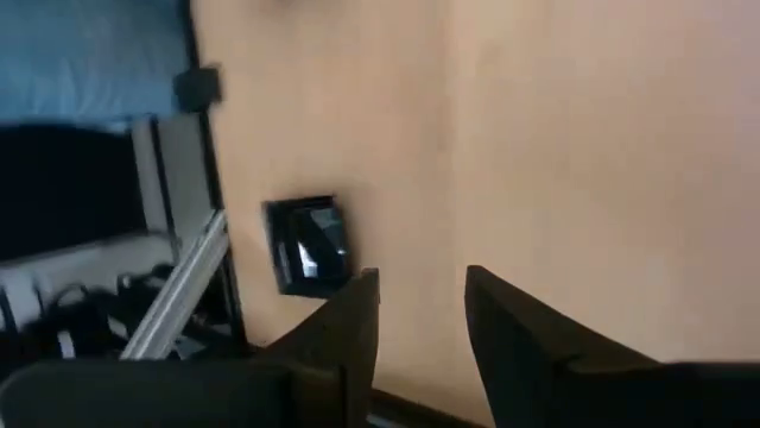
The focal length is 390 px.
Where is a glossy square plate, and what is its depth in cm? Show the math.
Location: (310, 243)
Endpoints: (302, 198), (319, 297)
Apparent size = sqrt((319 - 302)^2 + (297 - 198)^2) = 100 px
Physical size: about 6.2 cm
Depth = focal length * physical size / apparent size = 390 * 6.2 / 100 = 24.2 cm
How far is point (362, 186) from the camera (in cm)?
22.3
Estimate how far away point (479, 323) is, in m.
0.092
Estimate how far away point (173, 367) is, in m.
0.035
